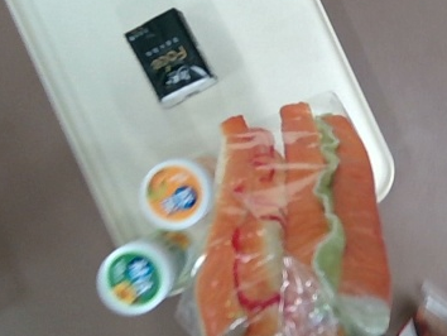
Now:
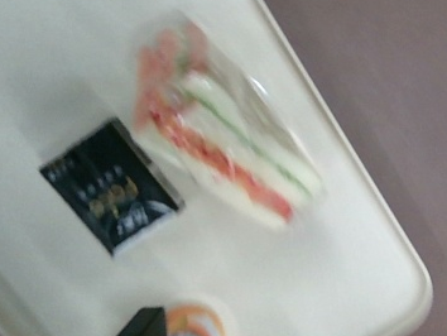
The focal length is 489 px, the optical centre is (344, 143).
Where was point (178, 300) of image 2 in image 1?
[199, 154]
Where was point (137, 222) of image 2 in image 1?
[181, 80]
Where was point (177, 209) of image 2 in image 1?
[211, 76]
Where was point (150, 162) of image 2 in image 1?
[198, 44]
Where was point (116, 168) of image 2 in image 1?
[174, 39]
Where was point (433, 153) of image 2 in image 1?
[408, 71]
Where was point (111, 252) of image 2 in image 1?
[160, 100]
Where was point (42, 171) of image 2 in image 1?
[126, 34]
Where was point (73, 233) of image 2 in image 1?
[137, 90]
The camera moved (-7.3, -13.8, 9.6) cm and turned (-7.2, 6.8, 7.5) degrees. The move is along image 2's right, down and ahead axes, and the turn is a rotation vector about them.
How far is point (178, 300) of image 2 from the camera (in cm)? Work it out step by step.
Same point in image 1: (199, 154)
Lens distortion: small
With the camera's turn undone = (199, 154) rotated by (7.2, -6.8, -7.5) degrees = (132, 115)
Disparity in y = 115 - 300 = -185 px
Pixels from centre = 115 - 143 = -28 px
Depth = (focal length * move down - pixels from centre * move ahead) / disparity = (489 * (-13.8) - (-28) * 9.6) / (-185) = (-6748.2 - (-268.8)) / (-185) = -6479.4 / (-185) = 35.0 cm
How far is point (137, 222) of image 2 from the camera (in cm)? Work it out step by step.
Same point in image 1: (181, 80)
Lens distortion: small
With the camera's turn undone = (181, 80) rotated by (7.2, -6.8, -7.5) degrees = (97, 39)
Disparity in y = 39 - 222 = -183 px
Pixels from centre = 39 - 143 = -104 px
Depth = (focal length * move down - pixels from centre * move ahead) / disparity = (489 * (-13.8) - (-104) * 9.6) / (-183) = (-6748.2 - (-998.4)) / (-183) = -5749.8 / (-183) = 31.4 cm
